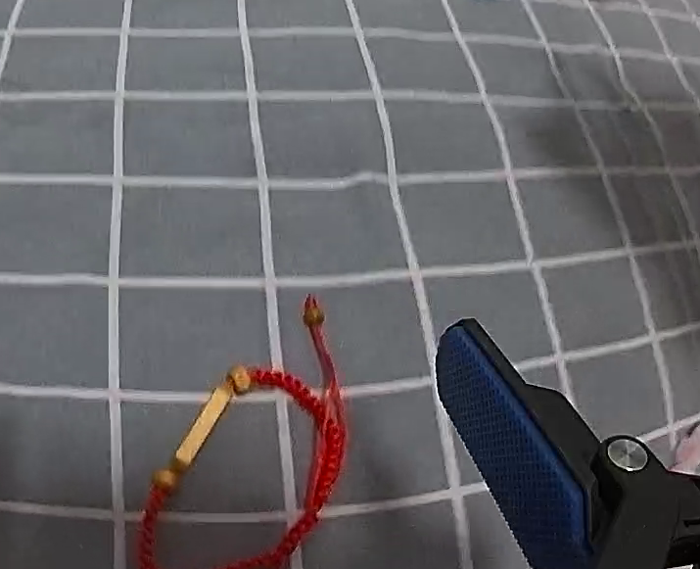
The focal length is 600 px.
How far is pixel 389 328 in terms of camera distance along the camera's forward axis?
196 millimetres

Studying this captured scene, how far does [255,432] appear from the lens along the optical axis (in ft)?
0.570

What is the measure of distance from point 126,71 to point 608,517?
0.215 meters

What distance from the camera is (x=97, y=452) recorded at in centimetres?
16.0

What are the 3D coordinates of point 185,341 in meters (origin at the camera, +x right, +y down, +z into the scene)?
(-0.049, 0.018, 0.178)

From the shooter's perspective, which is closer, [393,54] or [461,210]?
[461,210]

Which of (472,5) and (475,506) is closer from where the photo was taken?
(475,506)

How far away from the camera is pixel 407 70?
0.242m

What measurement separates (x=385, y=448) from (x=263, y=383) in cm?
4.2

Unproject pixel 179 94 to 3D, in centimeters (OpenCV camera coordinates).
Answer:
(-6.3, -7.1, 21.0)

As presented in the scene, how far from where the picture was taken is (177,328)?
0.587ft

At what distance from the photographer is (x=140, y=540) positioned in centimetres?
15.2

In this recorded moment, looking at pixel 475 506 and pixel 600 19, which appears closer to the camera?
pixel 475 506

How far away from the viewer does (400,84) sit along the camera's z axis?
237 mm

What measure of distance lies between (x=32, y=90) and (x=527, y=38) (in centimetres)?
22.8

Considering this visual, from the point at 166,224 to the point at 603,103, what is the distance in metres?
0.210

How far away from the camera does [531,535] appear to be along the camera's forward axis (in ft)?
0.276
